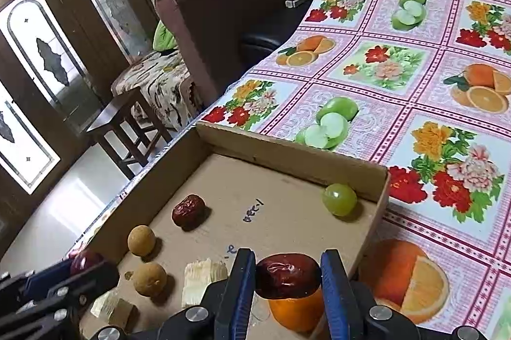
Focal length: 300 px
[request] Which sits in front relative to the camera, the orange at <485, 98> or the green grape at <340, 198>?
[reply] The green grape
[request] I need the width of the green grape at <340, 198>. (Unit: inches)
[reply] 1.0 inches
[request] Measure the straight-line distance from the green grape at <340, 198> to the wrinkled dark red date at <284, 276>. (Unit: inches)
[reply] 4.0 inches
